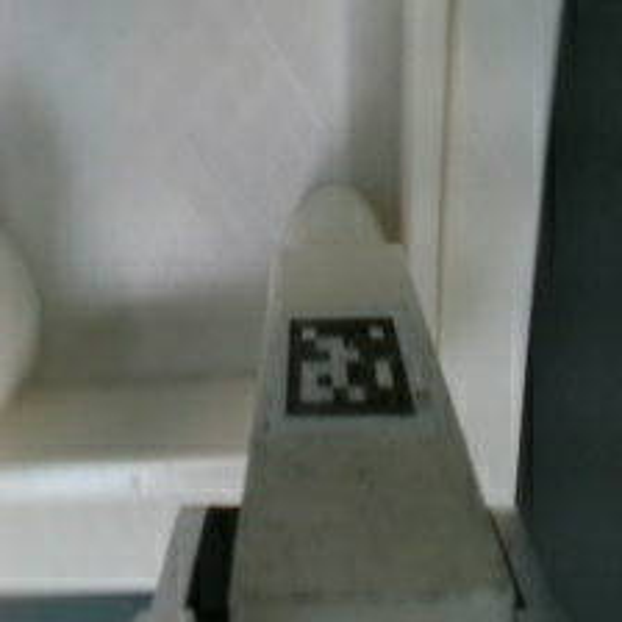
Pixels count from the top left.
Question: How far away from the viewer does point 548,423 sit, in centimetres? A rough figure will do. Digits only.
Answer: 14

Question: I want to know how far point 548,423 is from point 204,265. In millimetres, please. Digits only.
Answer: 115

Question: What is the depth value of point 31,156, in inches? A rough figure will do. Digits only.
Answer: 5

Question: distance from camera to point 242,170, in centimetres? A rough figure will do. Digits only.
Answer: 13

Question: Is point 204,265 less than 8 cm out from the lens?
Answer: No.

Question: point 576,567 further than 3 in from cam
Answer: Yes.

